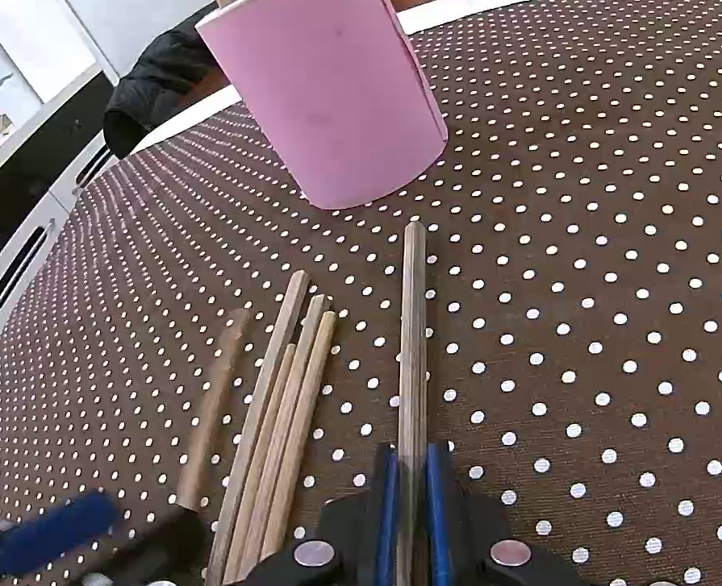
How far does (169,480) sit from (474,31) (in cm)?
34.4

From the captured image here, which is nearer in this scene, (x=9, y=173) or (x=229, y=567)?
(x=229, y=567)

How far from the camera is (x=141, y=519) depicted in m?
0.163

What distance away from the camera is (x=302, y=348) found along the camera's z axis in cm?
17.5

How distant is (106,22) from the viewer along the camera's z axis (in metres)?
1.210

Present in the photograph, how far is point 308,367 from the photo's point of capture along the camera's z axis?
16.9 cm

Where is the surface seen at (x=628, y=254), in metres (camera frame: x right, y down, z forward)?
(0.083, -0.014, 0.140)

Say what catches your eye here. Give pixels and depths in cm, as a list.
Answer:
- single darker chopstick (411,337): 15.1 cm

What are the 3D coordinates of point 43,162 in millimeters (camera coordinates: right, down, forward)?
(-863, -364, 1113)

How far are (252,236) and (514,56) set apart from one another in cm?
18.8

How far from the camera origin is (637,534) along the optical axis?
0.292 feet

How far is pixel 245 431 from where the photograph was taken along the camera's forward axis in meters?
0.162

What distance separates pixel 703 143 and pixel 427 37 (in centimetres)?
26.2

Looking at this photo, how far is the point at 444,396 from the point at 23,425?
0.919 feet

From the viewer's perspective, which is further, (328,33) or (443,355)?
(328,33)

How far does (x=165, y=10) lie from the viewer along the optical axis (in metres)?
1.173

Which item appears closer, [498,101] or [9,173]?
[498,101]

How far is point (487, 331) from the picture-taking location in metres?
0.147
